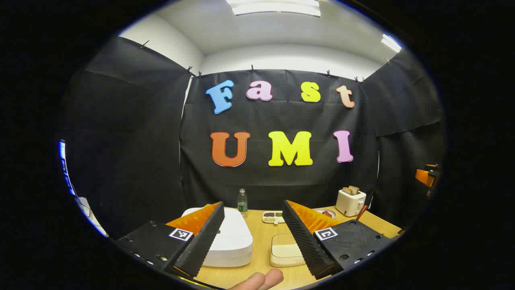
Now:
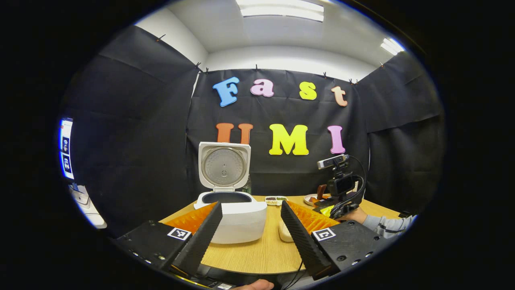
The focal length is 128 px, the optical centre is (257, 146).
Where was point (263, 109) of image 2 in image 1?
[261, 115]
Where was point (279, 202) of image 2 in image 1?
[277, 219]
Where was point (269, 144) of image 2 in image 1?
[269, 154]
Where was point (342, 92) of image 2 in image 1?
[349, 92]
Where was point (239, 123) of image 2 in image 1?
[235, 132]
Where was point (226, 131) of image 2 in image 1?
[221, 141]
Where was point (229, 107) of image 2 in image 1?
[224, 114]
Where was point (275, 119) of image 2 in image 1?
[275, 125]
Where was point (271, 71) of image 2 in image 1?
[268, 71]
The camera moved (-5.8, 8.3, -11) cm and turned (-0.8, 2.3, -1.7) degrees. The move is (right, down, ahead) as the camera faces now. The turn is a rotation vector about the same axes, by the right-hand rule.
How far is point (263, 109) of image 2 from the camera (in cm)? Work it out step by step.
In image 1: (261, 115)
Lens distortion: too large to triangulate
Depth ≈ 120.1 cm
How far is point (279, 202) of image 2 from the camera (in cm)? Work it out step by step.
In image 1: (277, 219)
Lens distortion: too large to triangulate
Depth ≈ 72.1 cm
